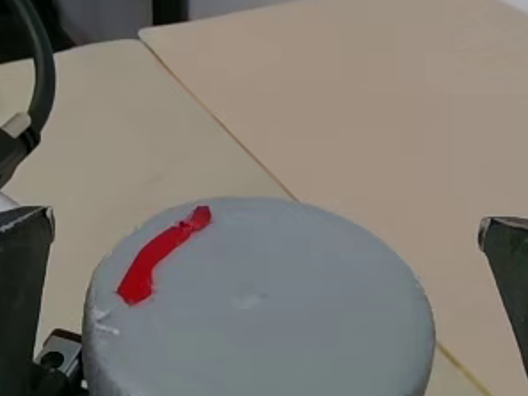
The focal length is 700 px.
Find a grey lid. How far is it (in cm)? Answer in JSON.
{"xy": [267, 375], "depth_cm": 7.4}
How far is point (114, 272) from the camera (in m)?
0.090
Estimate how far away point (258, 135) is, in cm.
52.1
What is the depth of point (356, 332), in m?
0.082
